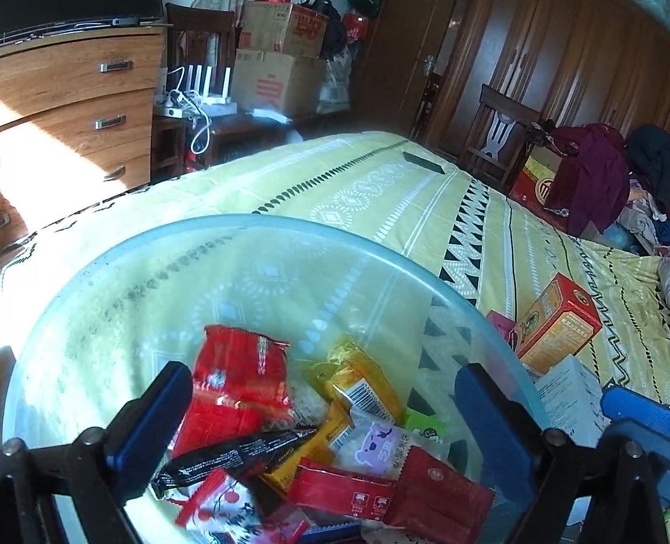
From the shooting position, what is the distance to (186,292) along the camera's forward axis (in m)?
0.319

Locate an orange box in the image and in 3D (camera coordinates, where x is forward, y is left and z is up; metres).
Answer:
[557,322], at (0.331, -0.277, -0.060)

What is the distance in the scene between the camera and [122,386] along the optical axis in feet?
0.688

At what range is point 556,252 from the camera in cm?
88.5

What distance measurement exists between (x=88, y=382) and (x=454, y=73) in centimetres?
223.1

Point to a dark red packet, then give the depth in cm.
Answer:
[435,500], 15.1 cm

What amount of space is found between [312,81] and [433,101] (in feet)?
2.943

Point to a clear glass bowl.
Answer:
[123, 283]

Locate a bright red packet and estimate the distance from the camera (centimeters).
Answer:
(239, 383), 22.8 centimeters

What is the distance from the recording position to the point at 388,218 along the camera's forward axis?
24.53 inches

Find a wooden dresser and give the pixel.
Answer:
(38, 134)

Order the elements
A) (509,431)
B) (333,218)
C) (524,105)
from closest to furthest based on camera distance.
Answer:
(509,431)
(333,218)
(524,105)

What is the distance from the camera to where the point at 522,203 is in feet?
4.998

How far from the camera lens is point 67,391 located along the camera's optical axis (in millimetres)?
179

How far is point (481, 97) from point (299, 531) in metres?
2.149

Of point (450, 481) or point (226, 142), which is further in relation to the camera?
point (226, 142)

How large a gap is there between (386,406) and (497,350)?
0.108 m

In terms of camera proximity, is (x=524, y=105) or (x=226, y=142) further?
(x=524, y=105)

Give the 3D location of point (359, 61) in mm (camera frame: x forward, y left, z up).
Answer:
(2243, -221, 1715)

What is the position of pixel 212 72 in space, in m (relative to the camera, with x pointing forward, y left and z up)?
(1.123, 0.505, 0.855)

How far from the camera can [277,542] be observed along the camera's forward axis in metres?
0.134

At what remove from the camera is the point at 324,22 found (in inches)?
53.46
